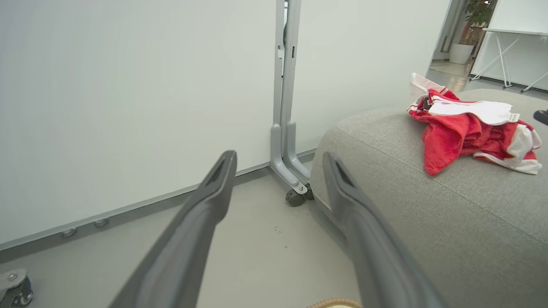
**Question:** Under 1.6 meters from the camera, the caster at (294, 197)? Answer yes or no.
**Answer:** Yes

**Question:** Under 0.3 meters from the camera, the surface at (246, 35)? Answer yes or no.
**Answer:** No

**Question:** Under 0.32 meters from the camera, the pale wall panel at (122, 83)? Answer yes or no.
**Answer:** No

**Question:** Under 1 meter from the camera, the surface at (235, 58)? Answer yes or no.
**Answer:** Yes

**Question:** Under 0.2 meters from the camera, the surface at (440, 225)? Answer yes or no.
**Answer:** No

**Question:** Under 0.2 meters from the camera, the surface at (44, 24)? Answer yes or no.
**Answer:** No

